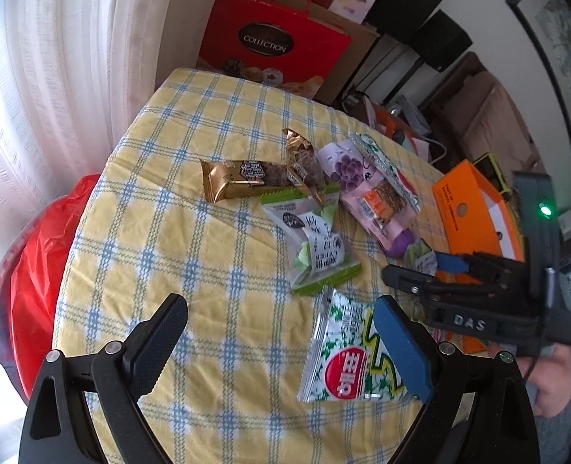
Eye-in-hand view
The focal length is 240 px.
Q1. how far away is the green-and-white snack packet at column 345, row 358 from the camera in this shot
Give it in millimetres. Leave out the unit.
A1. 140

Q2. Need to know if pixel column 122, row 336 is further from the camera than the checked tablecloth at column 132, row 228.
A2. no

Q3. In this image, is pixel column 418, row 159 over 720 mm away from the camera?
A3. no

